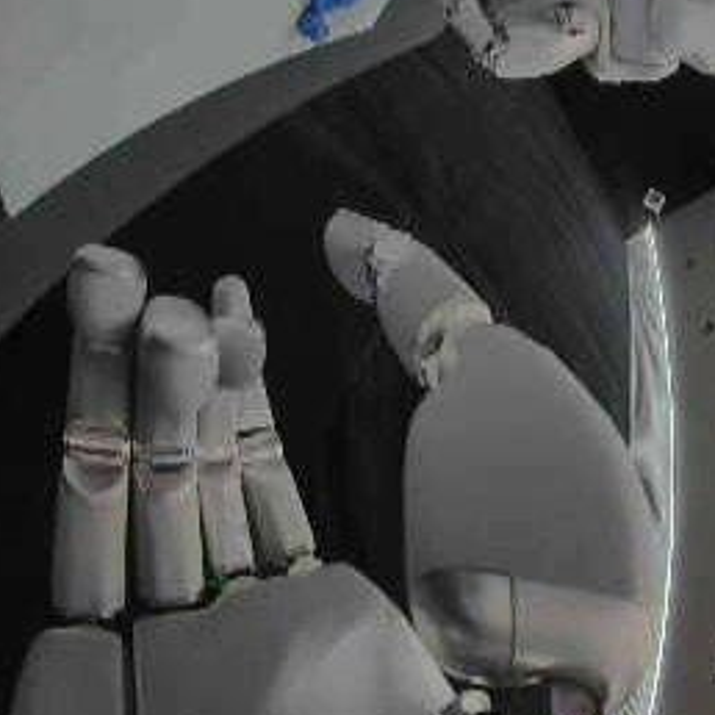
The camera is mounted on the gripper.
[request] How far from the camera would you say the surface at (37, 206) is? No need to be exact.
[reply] About 0.17 m.
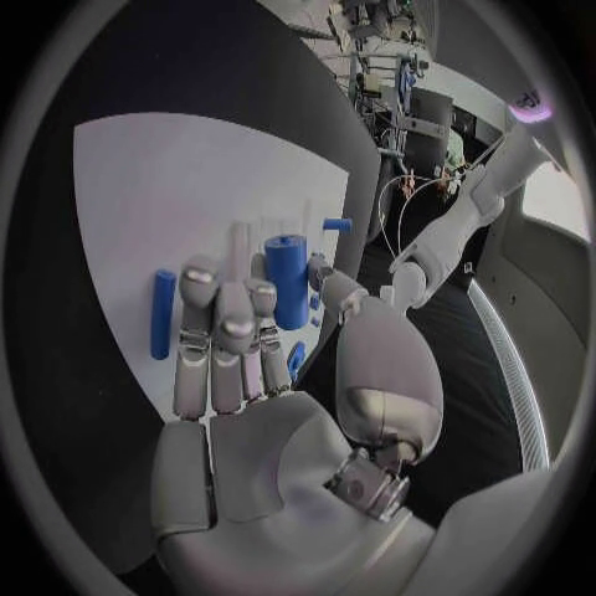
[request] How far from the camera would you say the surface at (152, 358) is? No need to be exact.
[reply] About 0.10 m.
